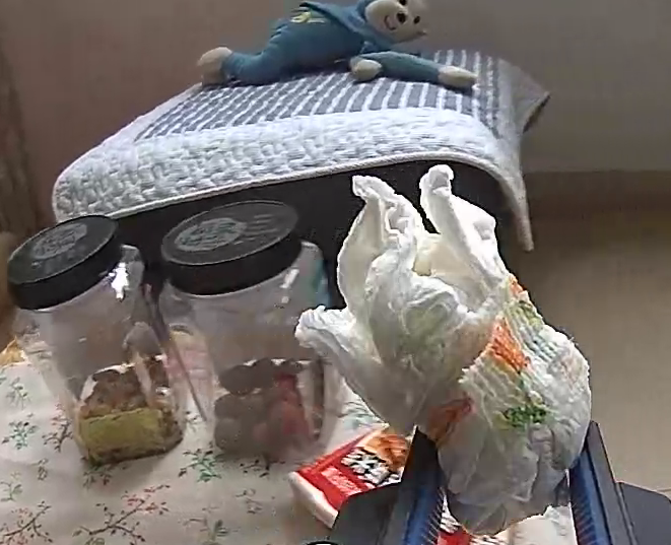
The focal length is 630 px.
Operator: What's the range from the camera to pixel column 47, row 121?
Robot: About 1.349 meters.
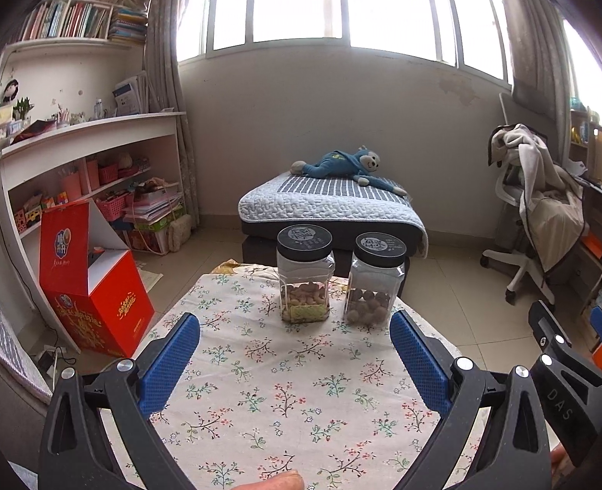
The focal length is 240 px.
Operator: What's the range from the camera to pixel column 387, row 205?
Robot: About 0.660 meters.
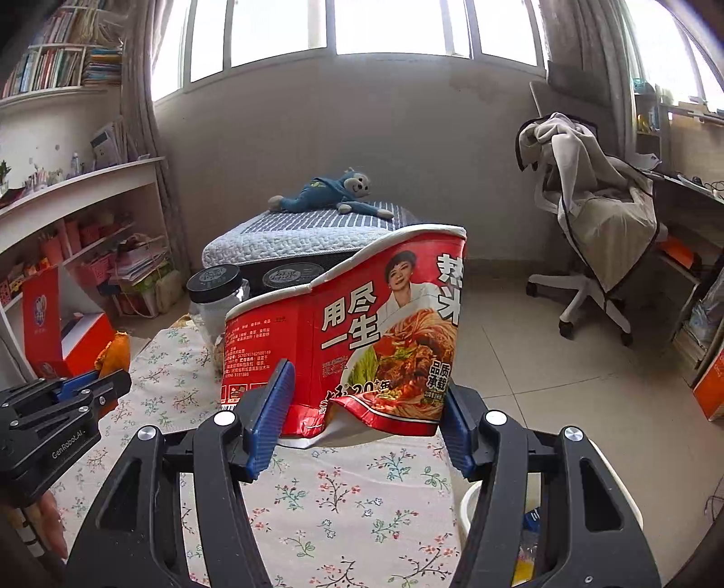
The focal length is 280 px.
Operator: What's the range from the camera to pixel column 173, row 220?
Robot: About 1.168 meters.
